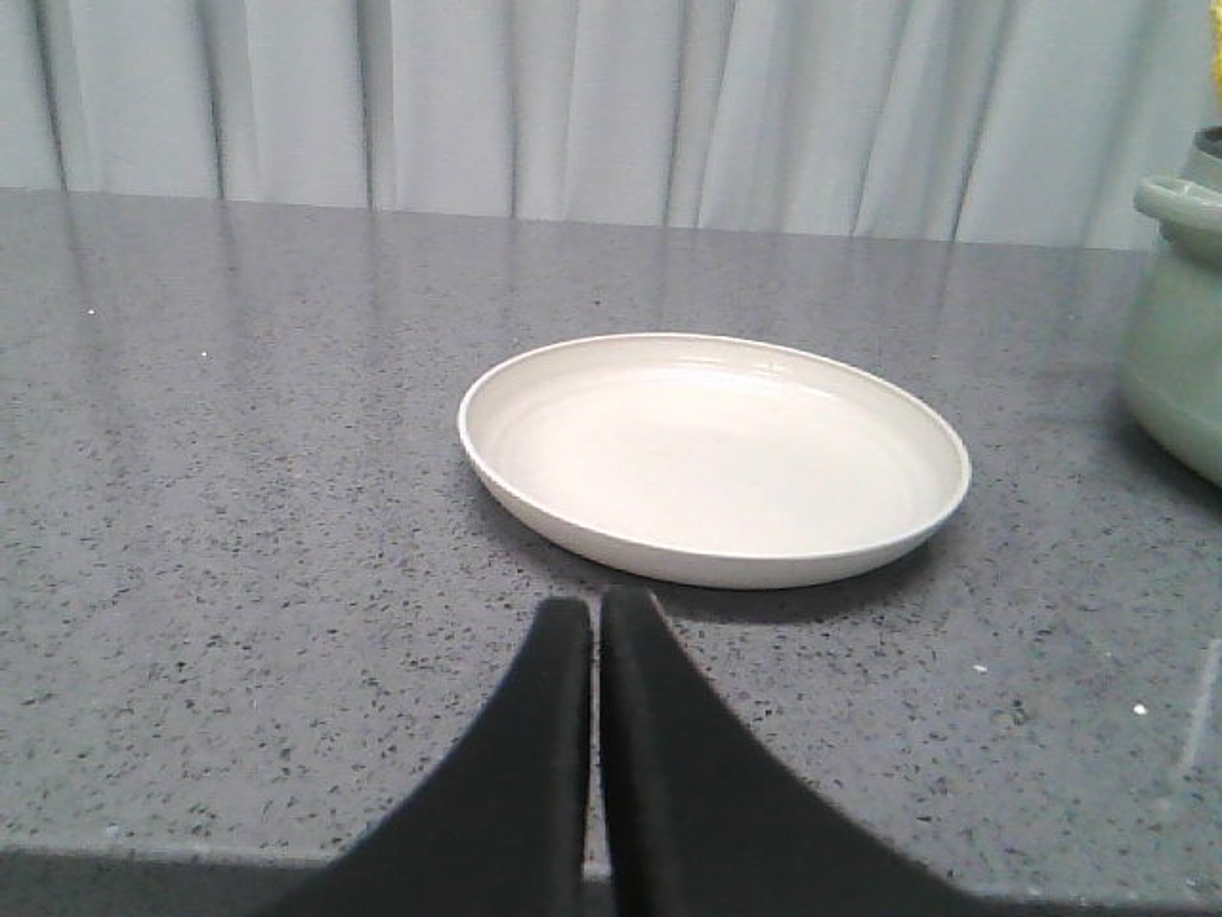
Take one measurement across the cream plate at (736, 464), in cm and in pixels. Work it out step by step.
Physical size ≈ 18.5 cm
Edge pixels: (457, 425), (964, 497)
Size in the image = √((964 − 457)² + (497 − 425)²) = 512 px
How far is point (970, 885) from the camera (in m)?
0.220
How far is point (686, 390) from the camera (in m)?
0.447
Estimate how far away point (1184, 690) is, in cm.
28.6
